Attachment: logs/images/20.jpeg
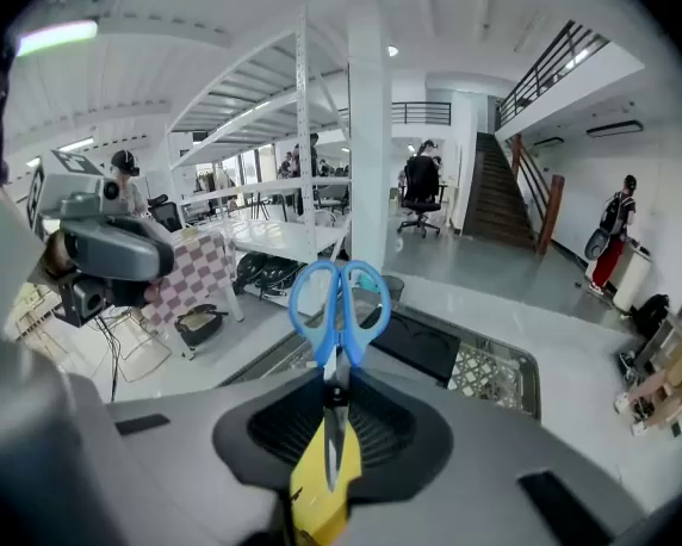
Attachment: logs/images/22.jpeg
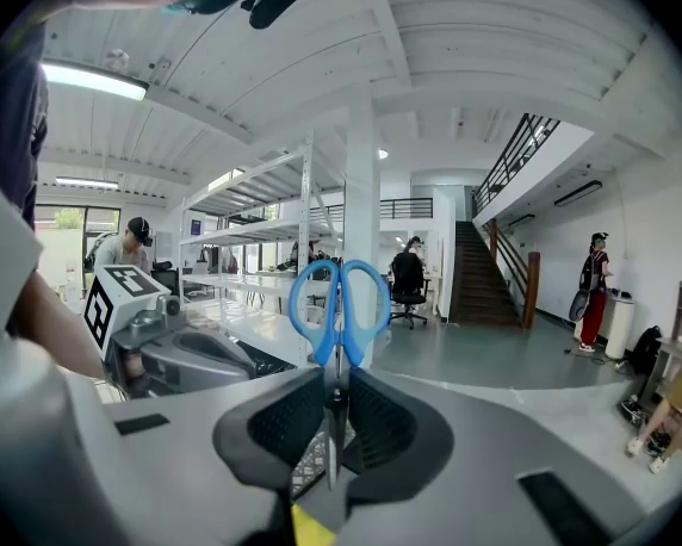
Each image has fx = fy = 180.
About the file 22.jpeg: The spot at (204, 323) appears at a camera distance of 105cm.
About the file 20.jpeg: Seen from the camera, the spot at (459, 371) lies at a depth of 34cm.
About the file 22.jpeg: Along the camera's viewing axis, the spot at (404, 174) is 644cm out.
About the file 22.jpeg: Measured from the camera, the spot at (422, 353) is 172cm away.
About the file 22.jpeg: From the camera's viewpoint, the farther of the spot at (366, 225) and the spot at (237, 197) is the spot at (237, 197).
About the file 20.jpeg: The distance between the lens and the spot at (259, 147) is 150cm.
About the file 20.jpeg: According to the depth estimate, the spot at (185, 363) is 100cm from the camera.
